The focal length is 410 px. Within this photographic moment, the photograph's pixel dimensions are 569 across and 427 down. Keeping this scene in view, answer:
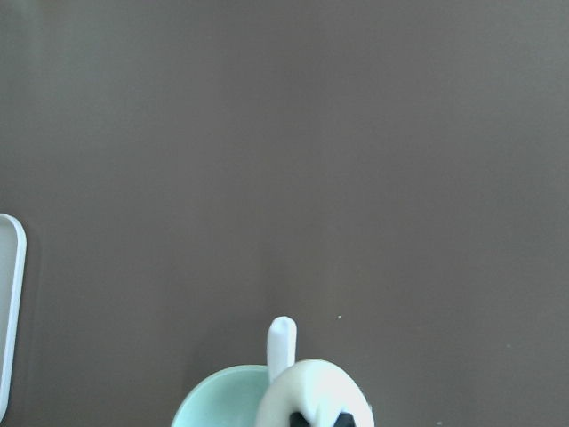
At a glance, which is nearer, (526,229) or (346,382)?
(346,382)

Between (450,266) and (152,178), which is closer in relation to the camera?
(450,266)

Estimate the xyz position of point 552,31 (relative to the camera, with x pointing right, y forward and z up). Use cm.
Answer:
(18.4, 28.2, 12.5)

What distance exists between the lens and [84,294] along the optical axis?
0.39 meters

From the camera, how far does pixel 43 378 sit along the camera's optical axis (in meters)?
0.39

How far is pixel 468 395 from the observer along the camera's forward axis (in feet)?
0.88

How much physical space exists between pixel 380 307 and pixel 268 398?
144mm

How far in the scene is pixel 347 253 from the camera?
0.31 metres

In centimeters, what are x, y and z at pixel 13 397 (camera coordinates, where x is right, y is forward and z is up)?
(-26.6, 39.9, -18.1)

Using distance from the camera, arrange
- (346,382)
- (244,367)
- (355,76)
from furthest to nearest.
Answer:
1. (355,76)
2. (244,367)
3. (346,382)

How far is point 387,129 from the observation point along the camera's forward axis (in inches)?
12.27

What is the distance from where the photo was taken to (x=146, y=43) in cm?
40.7

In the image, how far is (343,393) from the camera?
159 millimetres

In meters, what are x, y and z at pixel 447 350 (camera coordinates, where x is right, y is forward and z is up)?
(0.109, 0.276, -0.093)

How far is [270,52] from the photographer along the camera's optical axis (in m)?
0.36

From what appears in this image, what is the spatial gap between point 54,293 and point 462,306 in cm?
36.6

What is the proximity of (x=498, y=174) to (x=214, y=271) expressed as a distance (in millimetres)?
227

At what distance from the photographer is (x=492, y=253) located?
10.84 inches

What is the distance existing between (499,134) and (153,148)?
11.41 inches

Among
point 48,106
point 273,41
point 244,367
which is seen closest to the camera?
point 244,367

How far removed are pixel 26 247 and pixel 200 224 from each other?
0.20 metres

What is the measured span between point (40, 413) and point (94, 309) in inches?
4.47
